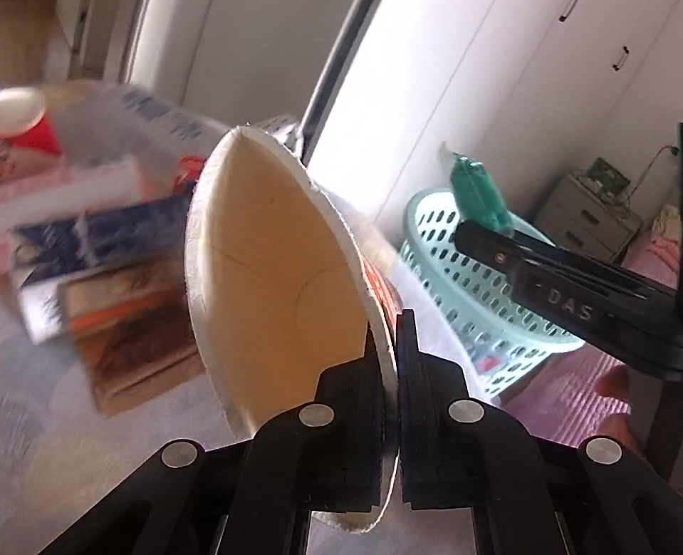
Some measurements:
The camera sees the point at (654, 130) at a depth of 180.0 centimeters.
